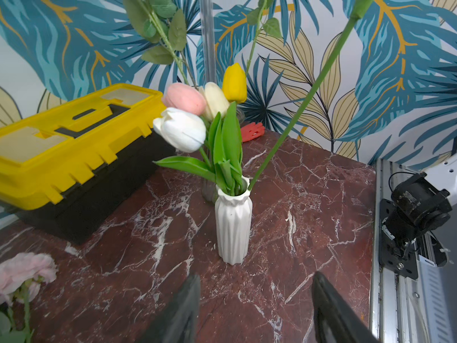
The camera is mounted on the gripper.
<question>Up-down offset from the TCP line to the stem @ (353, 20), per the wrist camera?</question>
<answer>Up by 0.113 meters</answer>
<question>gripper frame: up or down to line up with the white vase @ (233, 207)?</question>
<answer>Down</answer>
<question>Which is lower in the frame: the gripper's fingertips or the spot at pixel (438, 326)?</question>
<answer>The spot at pixel (438, 326)</answer>
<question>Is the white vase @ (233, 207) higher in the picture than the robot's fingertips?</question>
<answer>Yes</answer>
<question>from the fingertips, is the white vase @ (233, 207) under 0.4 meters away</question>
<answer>Yes</answer>
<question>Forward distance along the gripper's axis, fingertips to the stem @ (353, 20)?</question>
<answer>0.087 meters</answer>
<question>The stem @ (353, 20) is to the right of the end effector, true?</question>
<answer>Yes</answer>
